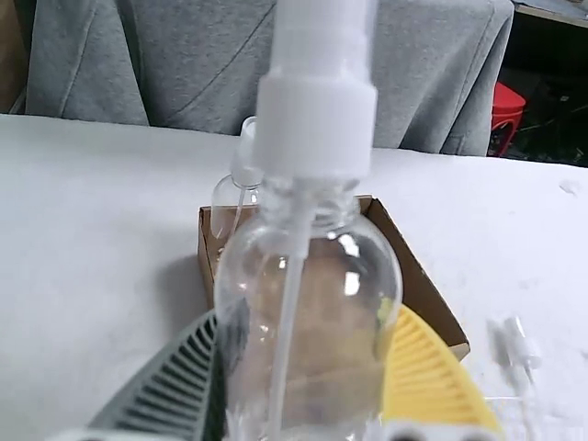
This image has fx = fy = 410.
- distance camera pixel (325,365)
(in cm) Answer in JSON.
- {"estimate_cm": 11.5}
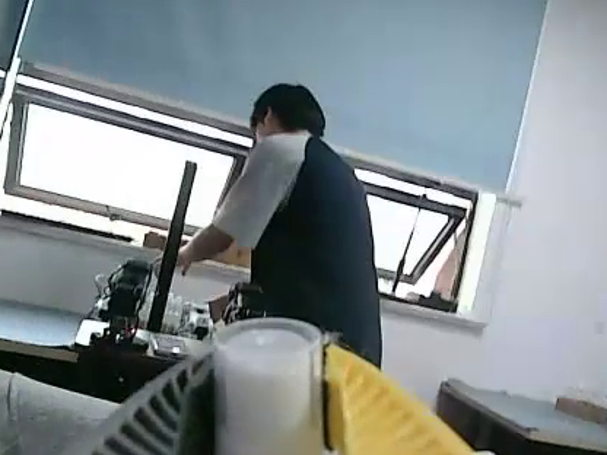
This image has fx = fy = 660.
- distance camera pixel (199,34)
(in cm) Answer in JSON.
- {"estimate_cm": 228.3}
